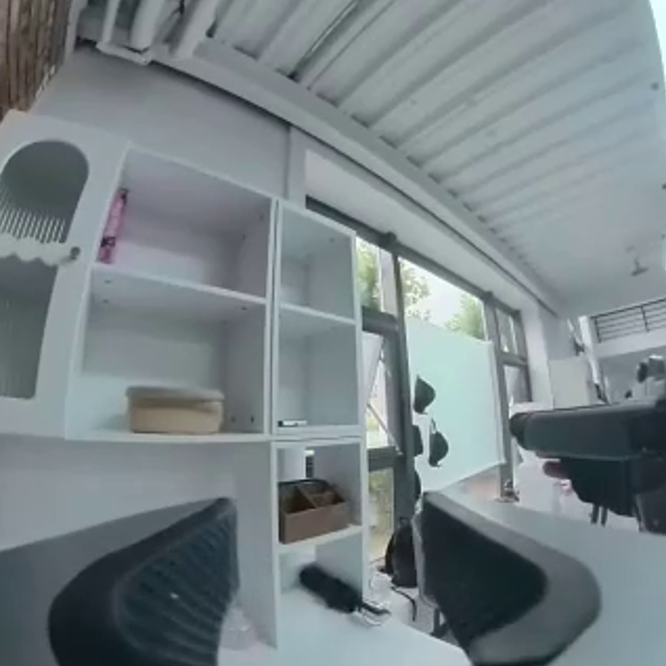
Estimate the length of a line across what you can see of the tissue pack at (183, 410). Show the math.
Real size ≈ 19.6 cm
Opposite edges: (128, 410), (223, 410)
Apparent size = 223 − 128 = 95 px
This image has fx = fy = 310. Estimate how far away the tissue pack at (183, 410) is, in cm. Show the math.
Depth = focal length × real size ÷ apparent size = 310 × 19.6 ÷ 95 = 64.0 cm
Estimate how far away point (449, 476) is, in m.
2.279
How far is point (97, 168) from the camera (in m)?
0.500
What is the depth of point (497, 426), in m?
2.996
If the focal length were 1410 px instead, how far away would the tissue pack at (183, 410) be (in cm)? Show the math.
Depth = focal length × real size ÷ apparent size = 1410 × 19.6 ÷ 95 = 290.9 cm
